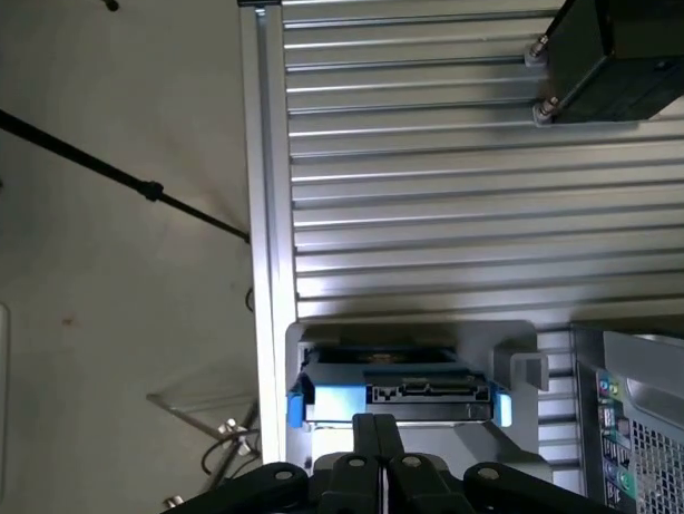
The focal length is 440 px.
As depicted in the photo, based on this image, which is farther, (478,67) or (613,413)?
(478,67)

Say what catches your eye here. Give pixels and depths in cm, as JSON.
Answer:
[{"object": "black box", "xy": [619, 46], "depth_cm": 28.9}, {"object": "disk", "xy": [392, 394], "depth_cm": 22.7}, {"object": "grey holder", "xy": [521, 368], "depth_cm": 36.5}, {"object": "slatted table", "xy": [430, 212], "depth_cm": 38.5}]

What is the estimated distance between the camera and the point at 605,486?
0.353 meters

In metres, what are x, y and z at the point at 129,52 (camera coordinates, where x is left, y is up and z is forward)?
(0.618, 0.594, 1.270)

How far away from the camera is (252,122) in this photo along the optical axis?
1.277 feet

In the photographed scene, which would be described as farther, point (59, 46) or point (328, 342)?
point (59, 46)

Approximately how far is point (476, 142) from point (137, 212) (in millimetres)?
1112

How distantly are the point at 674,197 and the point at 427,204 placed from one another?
22.0cm

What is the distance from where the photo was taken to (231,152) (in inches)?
49.37

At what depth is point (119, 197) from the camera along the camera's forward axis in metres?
1.251

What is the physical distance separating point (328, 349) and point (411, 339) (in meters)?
0.086

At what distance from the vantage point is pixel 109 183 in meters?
1.254

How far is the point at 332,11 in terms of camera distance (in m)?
0.394

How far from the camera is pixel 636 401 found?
0.313 m

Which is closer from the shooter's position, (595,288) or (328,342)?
(328,342)

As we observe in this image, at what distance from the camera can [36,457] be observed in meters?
1.226

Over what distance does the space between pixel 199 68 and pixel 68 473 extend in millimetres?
1217

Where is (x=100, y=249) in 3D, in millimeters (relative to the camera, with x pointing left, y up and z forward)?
(690, 22, 1244)
